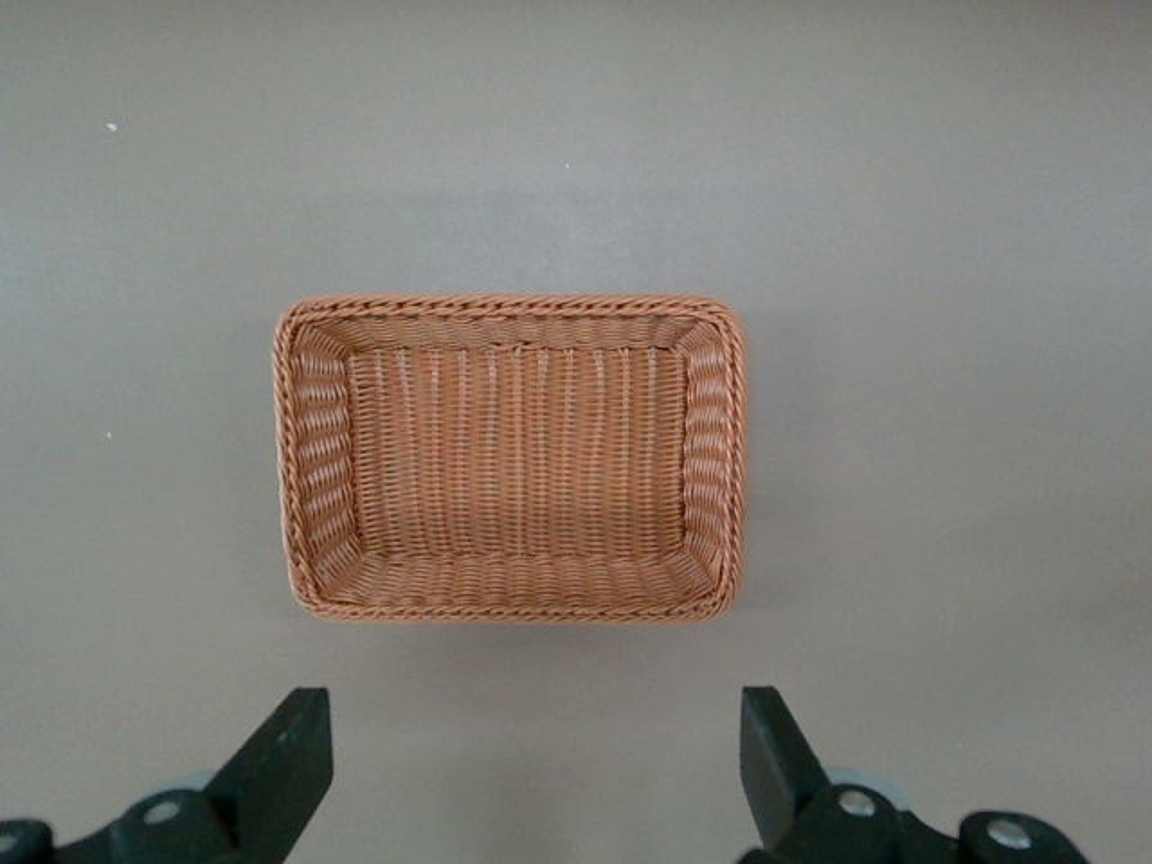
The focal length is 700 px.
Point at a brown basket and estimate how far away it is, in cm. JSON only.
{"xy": [497, 458], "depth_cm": 57.5}
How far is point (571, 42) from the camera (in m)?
0.538
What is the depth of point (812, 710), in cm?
60.9
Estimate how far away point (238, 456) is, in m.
0.579
